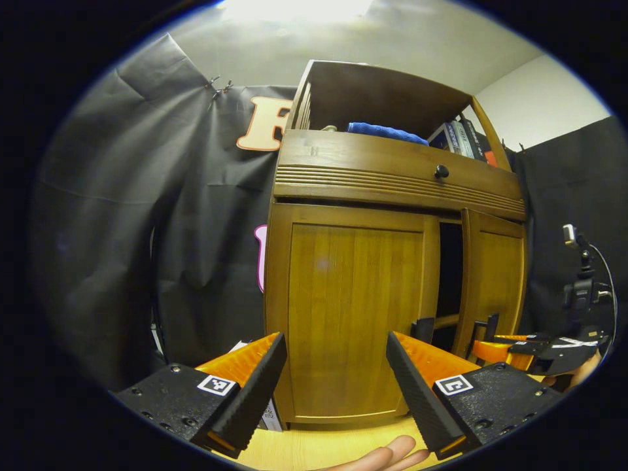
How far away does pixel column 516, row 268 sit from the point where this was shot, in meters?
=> 0.246 m
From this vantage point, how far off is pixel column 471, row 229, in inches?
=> 9.6 in
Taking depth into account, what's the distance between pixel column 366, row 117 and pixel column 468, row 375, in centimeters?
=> 86.0 cm
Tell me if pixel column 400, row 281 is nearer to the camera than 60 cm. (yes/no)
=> Yes
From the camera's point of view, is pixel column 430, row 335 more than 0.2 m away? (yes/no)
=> Yes
